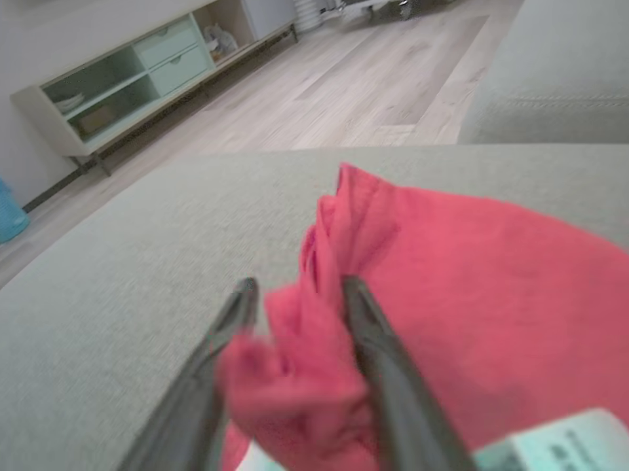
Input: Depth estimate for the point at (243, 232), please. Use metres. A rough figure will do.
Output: 0.25 metres
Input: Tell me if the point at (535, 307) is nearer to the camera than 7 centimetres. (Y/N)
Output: N
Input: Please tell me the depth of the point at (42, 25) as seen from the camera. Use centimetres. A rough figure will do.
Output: 159 centimetres
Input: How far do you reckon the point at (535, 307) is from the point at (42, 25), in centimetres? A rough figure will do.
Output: 236 centimetres
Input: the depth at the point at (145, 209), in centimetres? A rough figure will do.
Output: 36 centimetres
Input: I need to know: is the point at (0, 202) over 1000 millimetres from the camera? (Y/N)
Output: Y
